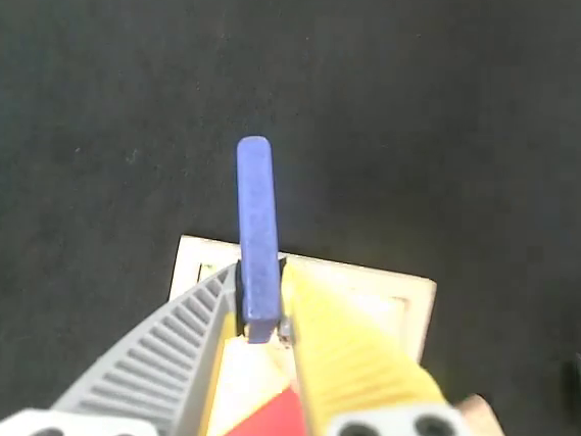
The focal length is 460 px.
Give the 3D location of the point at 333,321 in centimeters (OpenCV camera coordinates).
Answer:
(1.0, 2.3, 10.6)

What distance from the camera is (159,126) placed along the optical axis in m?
0.191

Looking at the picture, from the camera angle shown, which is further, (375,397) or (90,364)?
(90,364)

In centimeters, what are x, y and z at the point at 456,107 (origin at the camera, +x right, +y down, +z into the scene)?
(7.6, -5.1, 21.6)

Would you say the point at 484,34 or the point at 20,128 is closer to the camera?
the point at 20,128

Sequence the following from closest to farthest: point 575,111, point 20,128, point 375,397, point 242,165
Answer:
1. point 375,397
2. point 242,165
3. point 20,128
4. point 575,111

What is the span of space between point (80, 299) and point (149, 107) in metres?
0.084

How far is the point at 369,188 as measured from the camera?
21.2 cm

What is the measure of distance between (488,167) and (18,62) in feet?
0.685

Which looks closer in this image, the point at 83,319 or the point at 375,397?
the point at 375,397

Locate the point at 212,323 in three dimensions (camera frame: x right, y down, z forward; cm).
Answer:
(-1.7, 2.3, 10.2)

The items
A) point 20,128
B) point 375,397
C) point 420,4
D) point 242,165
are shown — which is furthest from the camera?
point 420,4

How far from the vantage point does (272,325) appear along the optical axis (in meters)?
0.120

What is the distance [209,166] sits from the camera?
7.73 inches

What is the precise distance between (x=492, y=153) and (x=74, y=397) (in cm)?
20.4

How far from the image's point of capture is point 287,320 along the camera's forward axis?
0.383 ft

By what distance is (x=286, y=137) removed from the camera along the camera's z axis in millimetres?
202

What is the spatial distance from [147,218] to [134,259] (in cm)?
1.8

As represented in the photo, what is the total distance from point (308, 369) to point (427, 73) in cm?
16.4

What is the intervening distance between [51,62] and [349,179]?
5.23 inches

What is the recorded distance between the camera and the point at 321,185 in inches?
8.16

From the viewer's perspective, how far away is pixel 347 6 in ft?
0.664

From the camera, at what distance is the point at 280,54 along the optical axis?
0.651ft
